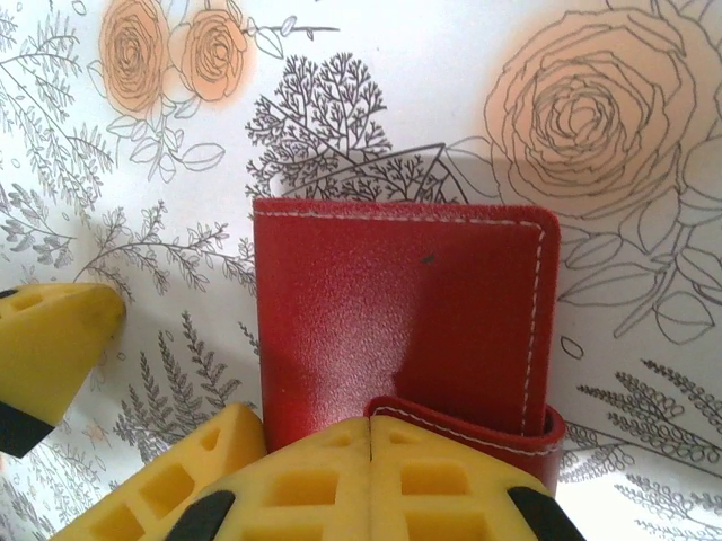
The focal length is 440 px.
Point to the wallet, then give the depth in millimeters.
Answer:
(395, 306), 91 millimeters

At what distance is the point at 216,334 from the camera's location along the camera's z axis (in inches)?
6.02

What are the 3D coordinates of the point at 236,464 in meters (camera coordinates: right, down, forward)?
(-0.031, 0.048, 0.107)

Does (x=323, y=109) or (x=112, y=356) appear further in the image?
(x=112, y=356)

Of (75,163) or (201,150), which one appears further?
(75,163)

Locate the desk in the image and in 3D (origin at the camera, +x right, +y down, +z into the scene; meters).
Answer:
[372, 68], at (0.002, -0.049, 0.106)

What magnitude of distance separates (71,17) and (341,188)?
0.138 meters

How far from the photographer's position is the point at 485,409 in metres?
0.086

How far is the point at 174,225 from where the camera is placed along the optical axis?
155 millimetres

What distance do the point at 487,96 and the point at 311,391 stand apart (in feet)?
0.256

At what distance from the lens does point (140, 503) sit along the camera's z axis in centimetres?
9.6

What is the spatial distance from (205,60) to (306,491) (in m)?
0.124

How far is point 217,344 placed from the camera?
0.504ft

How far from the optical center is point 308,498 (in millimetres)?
73

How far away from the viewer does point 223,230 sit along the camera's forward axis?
142 mm

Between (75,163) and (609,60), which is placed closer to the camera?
(609,60)

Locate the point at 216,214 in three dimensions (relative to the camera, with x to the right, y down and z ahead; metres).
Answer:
(-0.048, -0.018, 0.143)

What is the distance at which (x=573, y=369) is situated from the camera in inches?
3.67

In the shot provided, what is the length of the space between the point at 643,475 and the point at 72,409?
0.814ft
